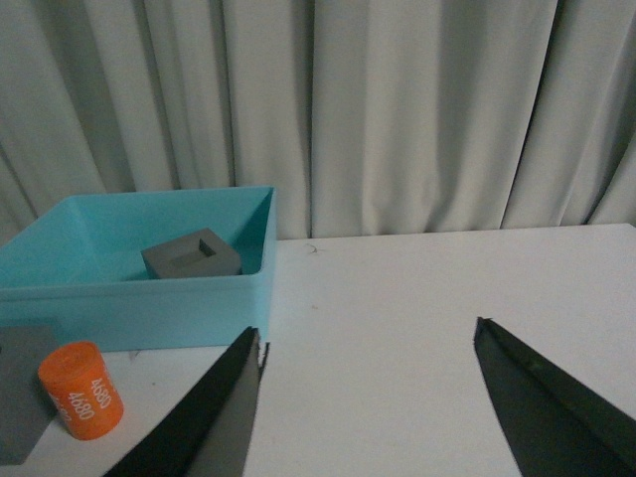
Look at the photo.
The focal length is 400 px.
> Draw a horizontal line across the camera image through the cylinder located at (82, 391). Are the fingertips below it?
No
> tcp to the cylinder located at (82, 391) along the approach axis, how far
14.7 cm
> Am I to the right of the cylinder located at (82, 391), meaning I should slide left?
Yes
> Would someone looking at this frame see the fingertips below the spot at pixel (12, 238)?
Yes
